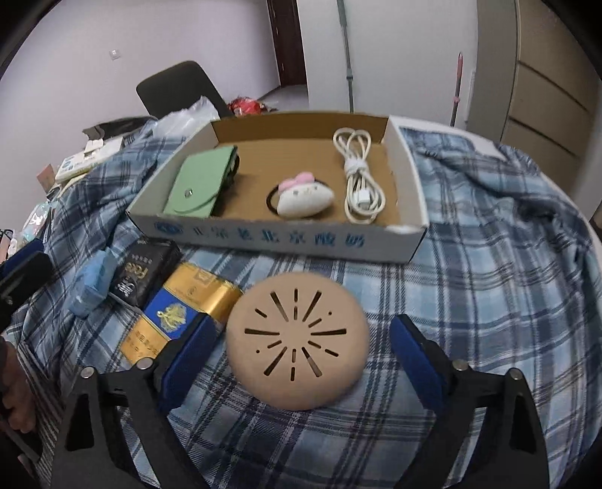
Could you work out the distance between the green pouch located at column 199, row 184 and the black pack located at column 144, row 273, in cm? The 3D distance between the green pouch located at column 199, row 184 and the black pack located at column 144, row 273 comes to 9.7 centimeters.
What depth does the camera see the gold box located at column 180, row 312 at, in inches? The gold box located at column 180, row 312 is at a depth of 5.0 inches.
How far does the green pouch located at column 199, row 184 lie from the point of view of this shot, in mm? The range from the camera to the green pouch located at column 199, row 184 is 198 millimeters.
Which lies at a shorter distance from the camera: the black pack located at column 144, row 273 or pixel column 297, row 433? Between the black pack located at column 144, row 273 and pixel column 297, row 433, the one that comes first in depth is pixel column 297, row 433.
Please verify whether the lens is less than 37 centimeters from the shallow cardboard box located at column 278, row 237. yes
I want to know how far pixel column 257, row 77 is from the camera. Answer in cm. The estimated depth of pixel column 257, row 77 from the camera is 259.4 centimeters.
